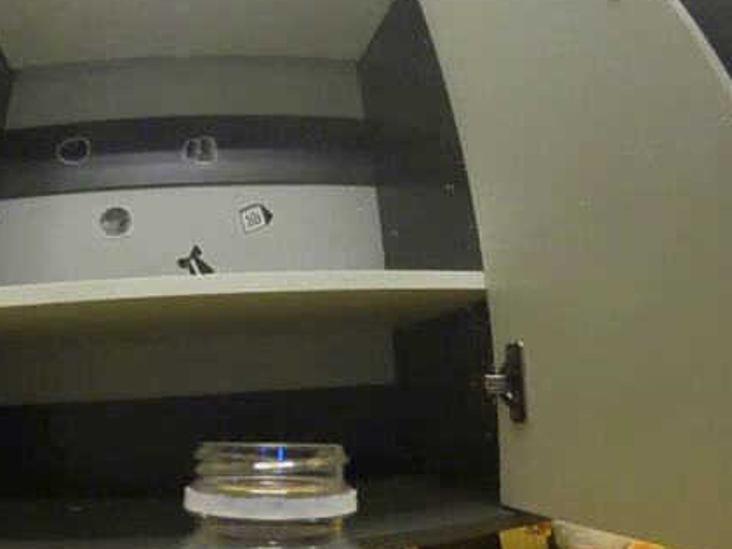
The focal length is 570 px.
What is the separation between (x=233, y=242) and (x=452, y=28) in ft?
1.211

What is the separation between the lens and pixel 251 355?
1.933 ft

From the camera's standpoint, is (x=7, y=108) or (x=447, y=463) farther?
(x=7, y=108)

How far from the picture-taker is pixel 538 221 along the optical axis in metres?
0.362

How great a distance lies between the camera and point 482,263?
43.1cm

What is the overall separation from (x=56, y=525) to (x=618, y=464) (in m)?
0.423

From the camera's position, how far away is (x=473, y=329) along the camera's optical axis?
444 mm

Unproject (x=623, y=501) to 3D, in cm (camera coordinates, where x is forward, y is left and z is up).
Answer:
(26.7, -15.2, -13.4)

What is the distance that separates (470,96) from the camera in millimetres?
440

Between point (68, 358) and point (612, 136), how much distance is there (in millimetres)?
549

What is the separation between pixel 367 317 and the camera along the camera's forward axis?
0.505 meters

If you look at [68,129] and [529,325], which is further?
[68,129]

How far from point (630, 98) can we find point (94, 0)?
0.575m

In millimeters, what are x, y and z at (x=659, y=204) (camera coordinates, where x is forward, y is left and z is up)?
(260, -153, 48)

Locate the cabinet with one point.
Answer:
[186, 306]

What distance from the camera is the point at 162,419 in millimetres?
550

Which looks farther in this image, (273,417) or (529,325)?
(273,417)

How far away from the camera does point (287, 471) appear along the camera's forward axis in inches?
4.08
